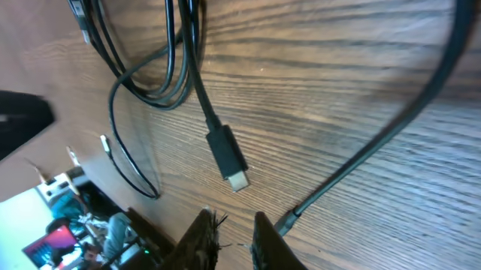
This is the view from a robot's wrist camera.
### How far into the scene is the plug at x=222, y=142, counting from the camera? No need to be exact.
I'd estimate 103 mm.

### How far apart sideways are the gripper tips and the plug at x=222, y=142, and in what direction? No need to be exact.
7 mm to the left.

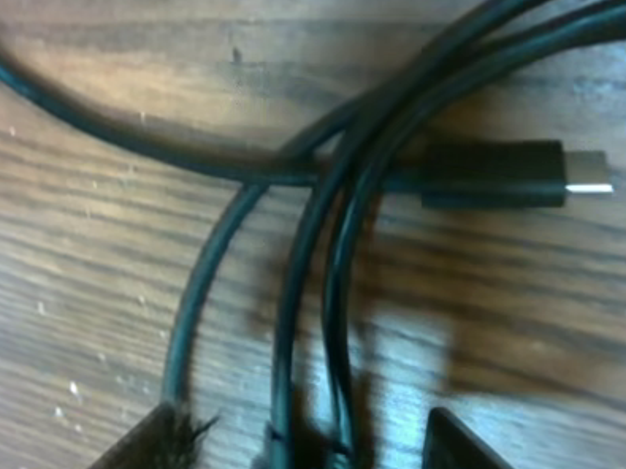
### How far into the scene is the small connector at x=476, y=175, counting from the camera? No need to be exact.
I'd estimate 87 mm.

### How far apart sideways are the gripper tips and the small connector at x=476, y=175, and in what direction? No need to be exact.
27 mm to the right.

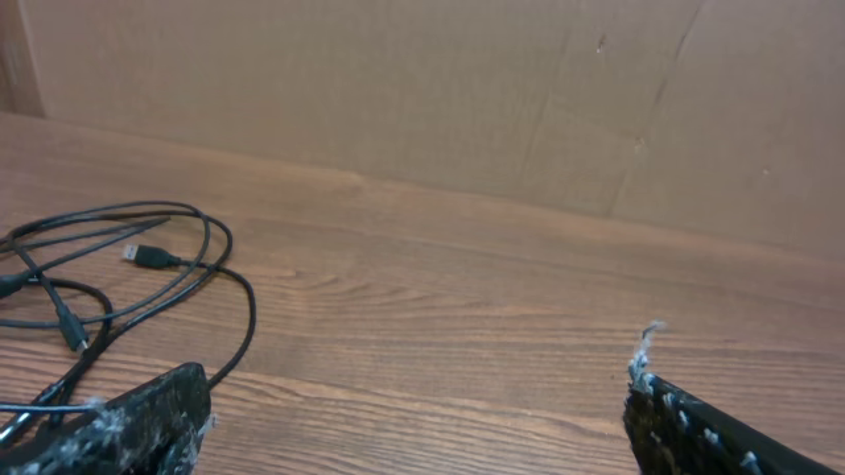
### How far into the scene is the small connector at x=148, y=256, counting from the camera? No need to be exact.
I'd estimate 361 mm.

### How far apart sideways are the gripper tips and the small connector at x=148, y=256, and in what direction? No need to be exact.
234 mm to the left.

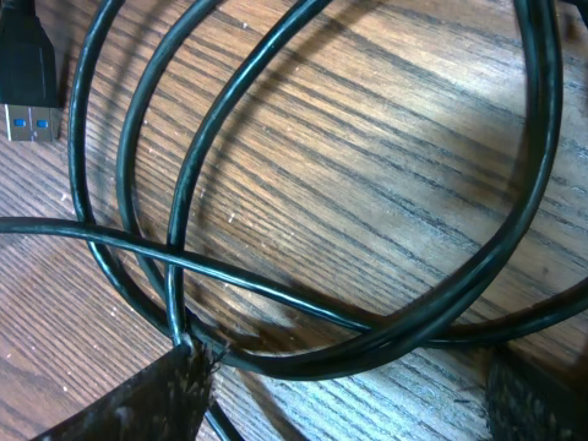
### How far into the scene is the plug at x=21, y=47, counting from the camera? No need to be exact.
I'd estimate 130 mm.

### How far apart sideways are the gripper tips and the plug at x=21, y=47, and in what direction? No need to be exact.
111 mm to the left.

